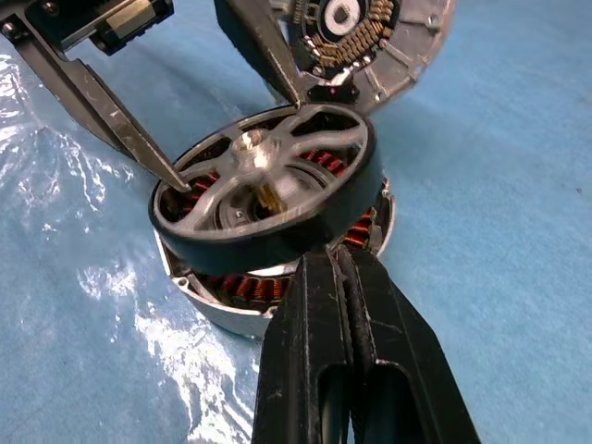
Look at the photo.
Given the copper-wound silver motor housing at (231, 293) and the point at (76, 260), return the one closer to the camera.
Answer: I'd say the copper-wound silver motor housing at (231, 293).
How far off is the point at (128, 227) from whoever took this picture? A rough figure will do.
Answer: Roughly 17 cm.
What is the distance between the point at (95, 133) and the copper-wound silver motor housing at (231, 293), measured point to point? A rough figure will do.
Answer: 7 cm or so.
